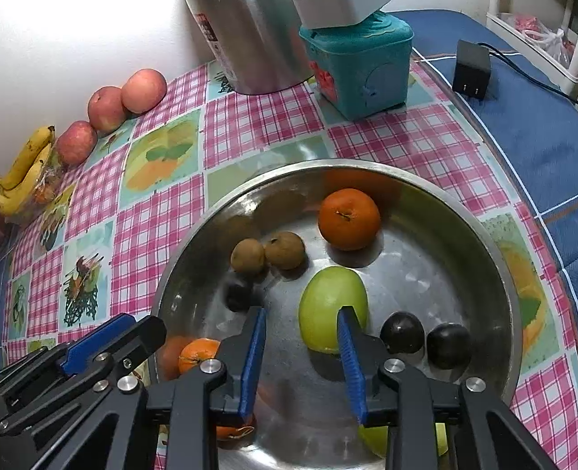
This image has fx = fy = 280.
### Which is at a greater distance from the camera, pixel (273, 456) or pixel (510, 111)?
Pixel (510, 111)

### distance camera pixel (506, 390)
9.4 centimeters

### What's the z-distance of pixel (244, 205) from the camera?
19.3 centimeters

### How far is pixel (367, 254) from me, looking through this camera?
18.1 centimeters

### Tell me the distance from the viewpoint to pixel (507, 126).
18.9 centimeters

